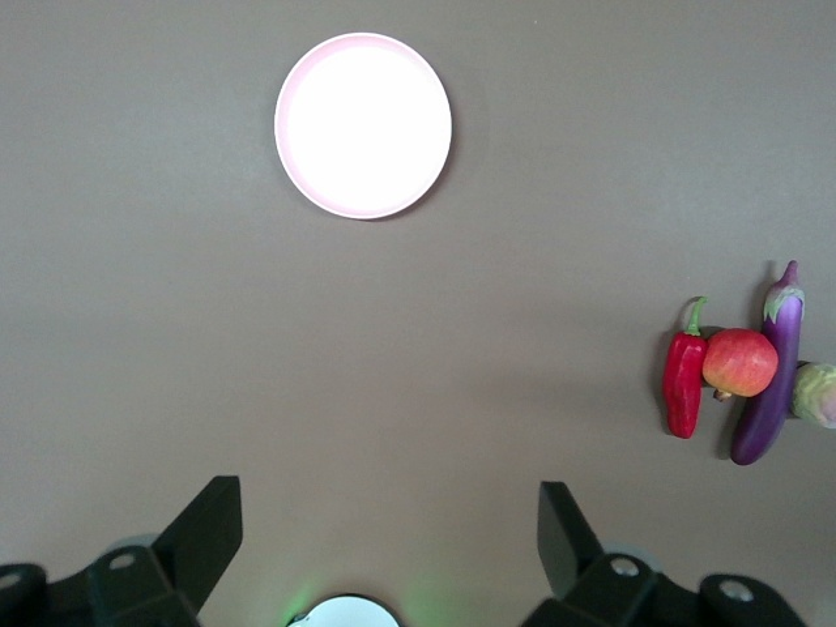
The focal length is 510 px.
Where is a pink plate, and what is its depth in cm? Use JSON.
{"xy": [362, 124], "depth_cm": 57.8}
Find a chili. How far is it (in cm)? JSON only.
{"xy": [682, 379], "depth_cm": 58.7}
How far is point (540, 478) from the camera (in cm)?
65.7
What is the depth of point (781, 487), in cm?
65.1
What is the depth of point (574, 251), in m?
0.60
